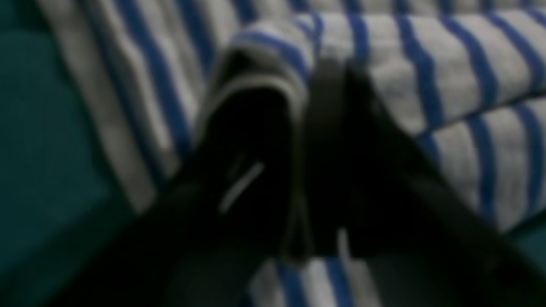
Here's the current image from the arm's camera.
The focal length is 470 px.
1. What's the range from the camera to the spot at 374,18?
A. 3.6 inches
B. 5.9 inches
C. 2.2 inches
B
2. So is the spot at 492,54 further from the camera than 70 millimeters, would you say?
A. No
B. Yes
B
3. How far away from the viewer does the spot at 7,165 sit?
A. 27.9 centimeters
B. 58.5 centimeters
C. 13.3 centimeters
C
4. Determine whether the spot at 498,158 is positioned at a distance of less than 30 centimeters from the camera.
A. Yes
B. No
A
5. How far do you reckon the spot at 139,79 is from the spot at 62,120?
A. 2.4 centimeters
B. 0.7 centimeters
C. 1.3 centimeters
A
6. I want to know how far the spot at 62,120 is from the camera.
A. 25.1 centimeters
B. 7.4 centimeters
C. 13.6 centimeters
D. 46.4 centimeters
C
